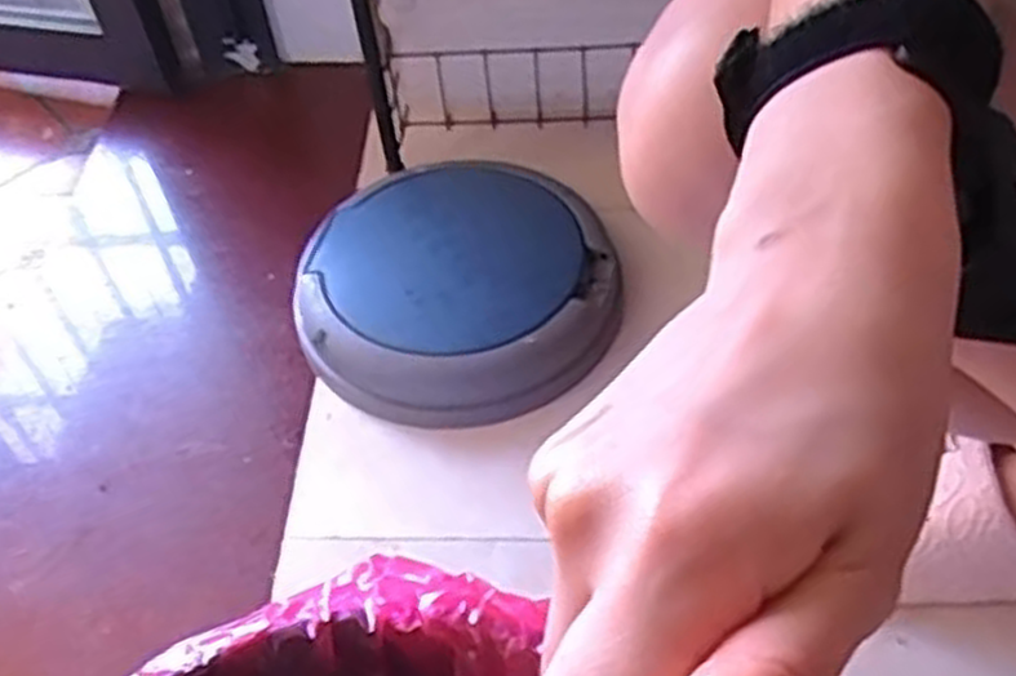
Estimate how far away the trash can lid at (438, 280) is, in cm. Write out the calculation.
Endpoints: (292, 294), (623, 294)
Real size ≈ 23.9 cm
Apparent size = 623 − 292 = 331 px
Focal length ≈ 1020 px
Distance = focal length × real size / apparent size = 1020 × 23.9 / 331 = 73.6 cm
